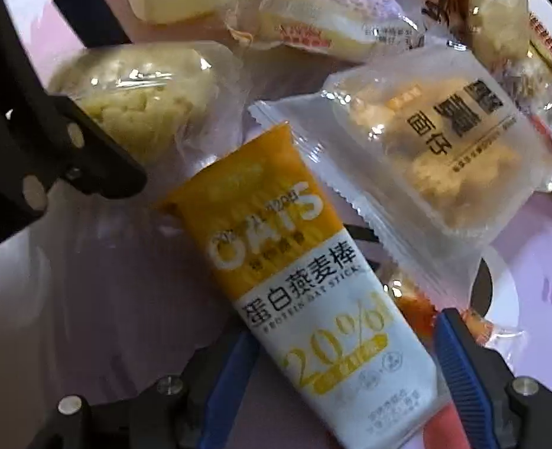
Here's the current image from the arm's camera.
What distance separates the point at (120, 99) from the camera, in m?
Roughly 0.122 m.
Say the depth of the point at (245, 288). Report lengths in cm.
Roughly 11.2 cm.
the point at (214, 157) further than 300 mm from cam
No.
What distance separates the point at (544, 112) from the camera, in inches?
Roughly 6.2 in.
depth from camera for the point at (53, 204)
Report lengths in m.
Roughly 0.136 m.
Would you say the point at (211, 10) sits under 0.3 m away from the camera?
Yes.
